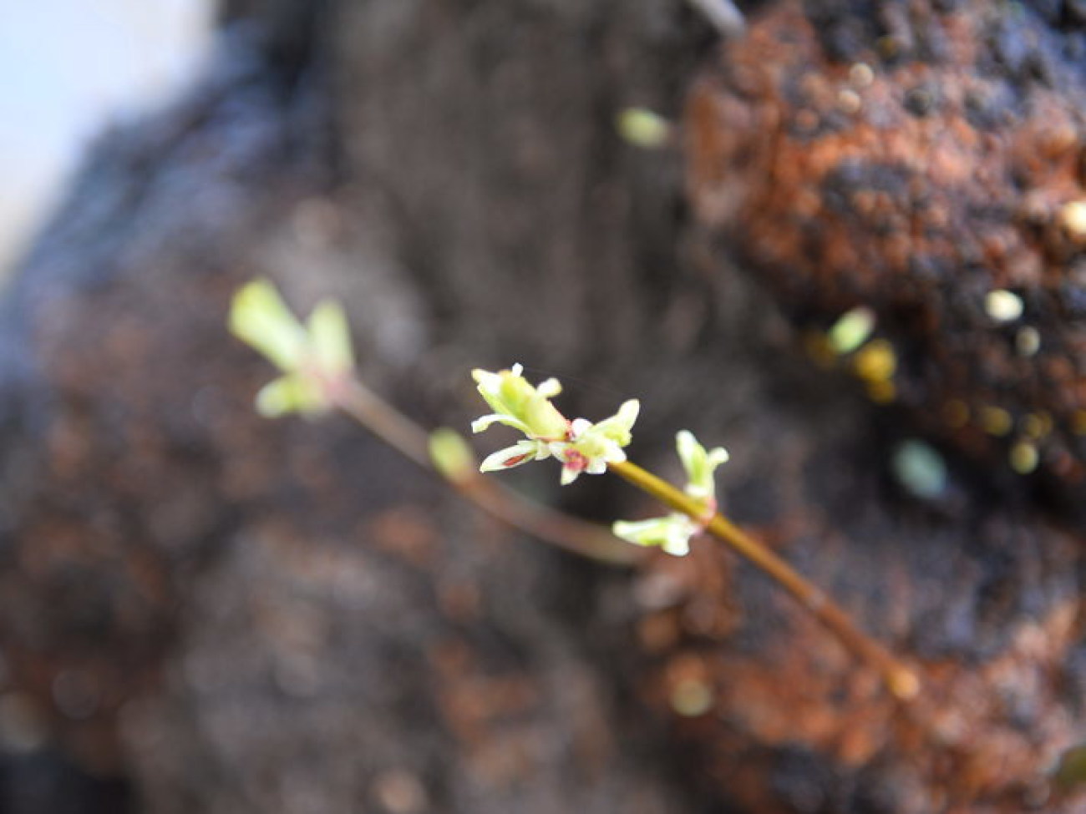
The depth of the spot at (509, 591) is 154 millimetres.
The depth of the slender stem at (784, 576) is 99 millimetres.
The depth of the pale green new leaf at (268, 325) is 125 millimetres.
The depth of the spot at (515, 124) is 150 millimetres.
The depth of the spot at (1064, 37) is 101 millimetres.
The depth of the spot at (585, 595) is 150 millimetres.
